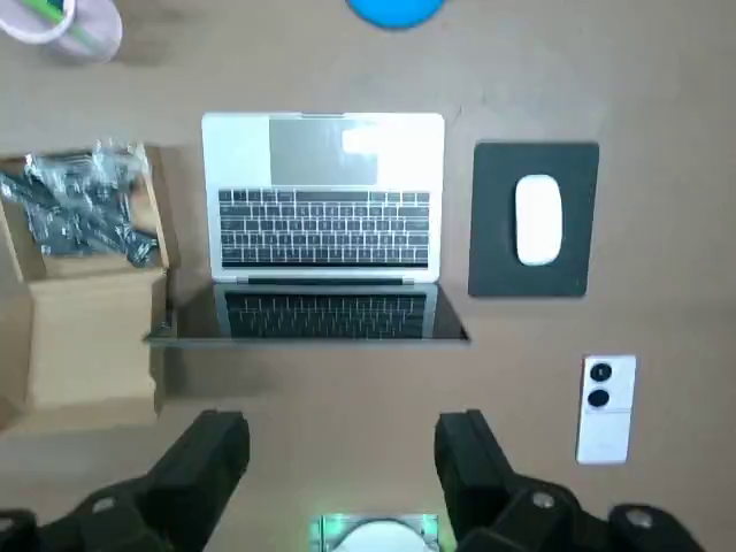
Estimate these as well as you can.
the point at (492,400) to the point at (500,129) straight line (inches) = 15
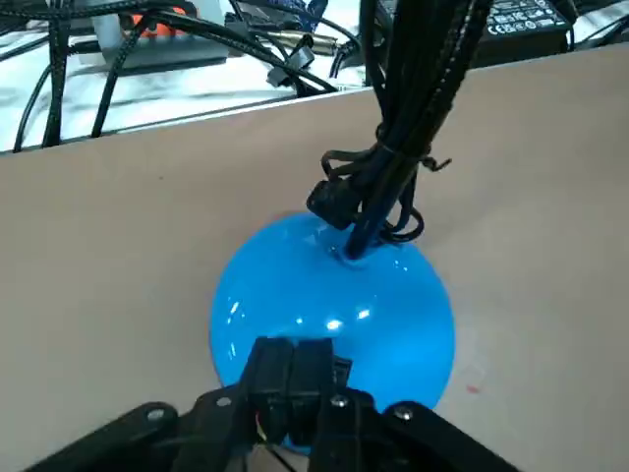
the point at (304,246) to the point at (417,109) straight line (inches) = 5
